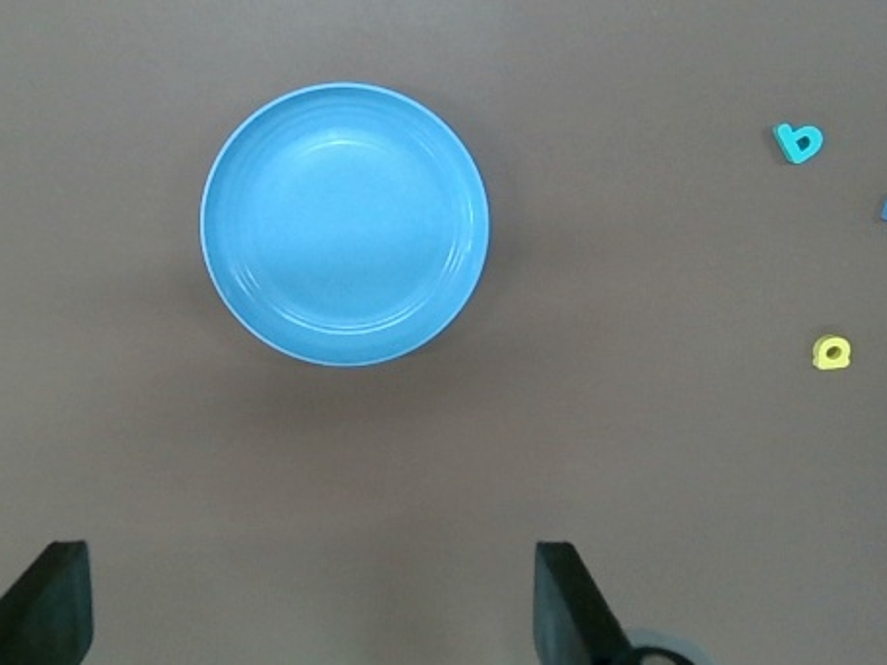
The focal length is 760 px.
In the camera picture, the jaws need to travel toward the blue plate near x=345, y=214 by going up.
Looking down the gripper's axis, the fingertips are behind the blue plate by 0.38 m.
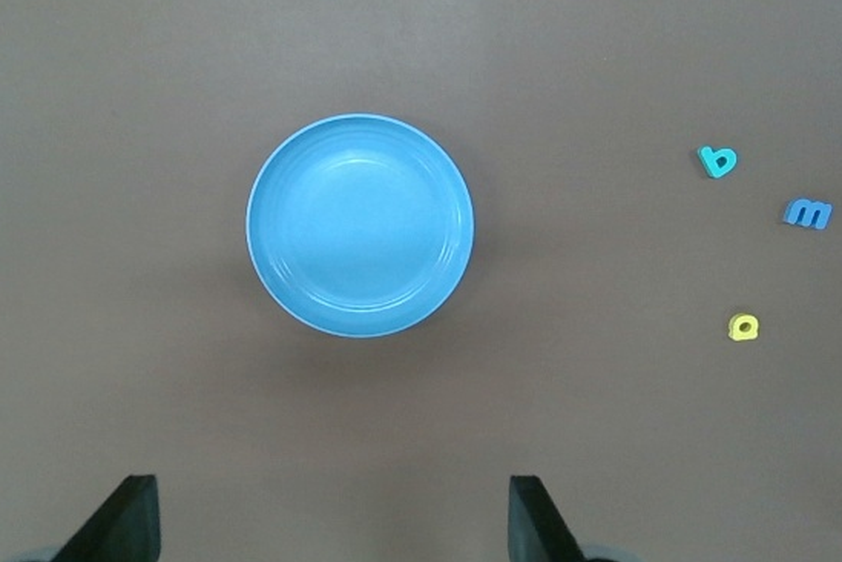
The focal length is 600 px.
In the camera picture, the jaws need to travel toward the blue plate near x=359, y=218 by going up.
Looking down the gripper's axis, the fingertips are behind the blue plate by 0.38 m.
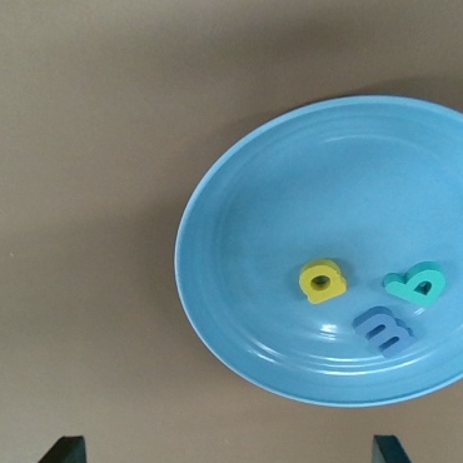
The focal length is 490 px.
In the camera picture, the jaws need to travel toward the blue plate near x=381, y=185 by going up.
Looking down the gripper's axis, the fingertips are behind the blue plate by 0.10 m.
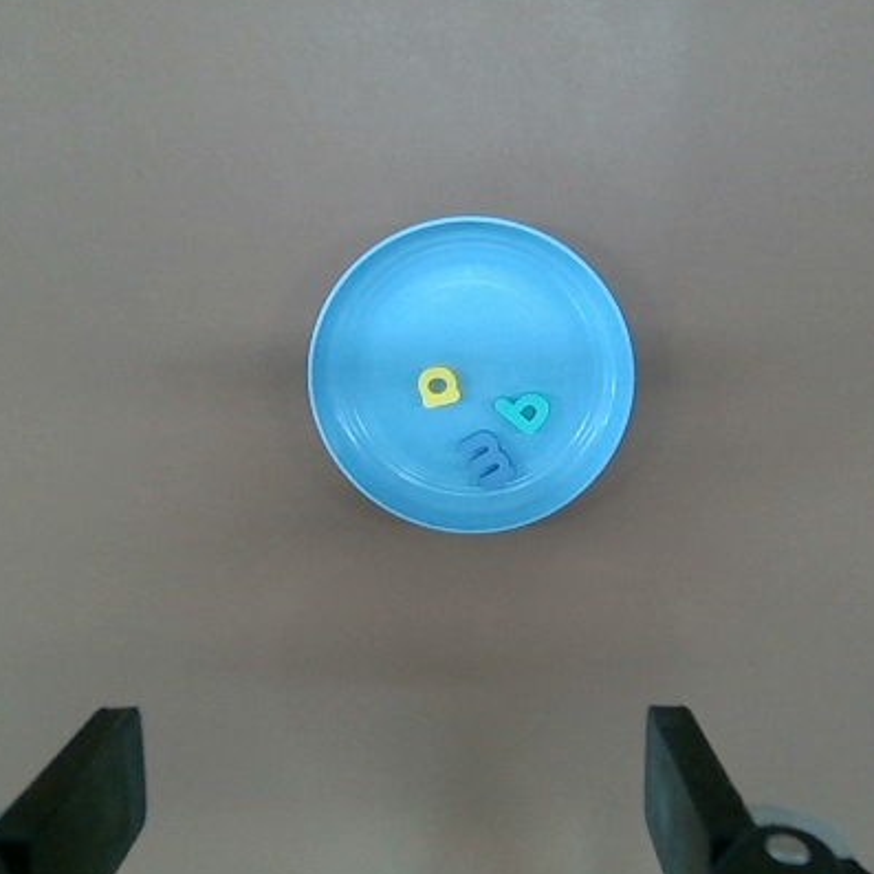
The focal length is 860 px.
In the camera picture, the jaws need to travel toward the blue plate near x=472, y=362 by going up.
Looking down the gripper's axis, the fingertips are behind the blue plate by 0.38 m.
